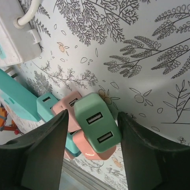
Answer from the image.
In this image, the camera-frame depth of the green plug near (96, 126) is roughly 13.3 cm.
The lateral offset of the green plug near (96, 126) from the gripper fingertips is 0.3 cm right.
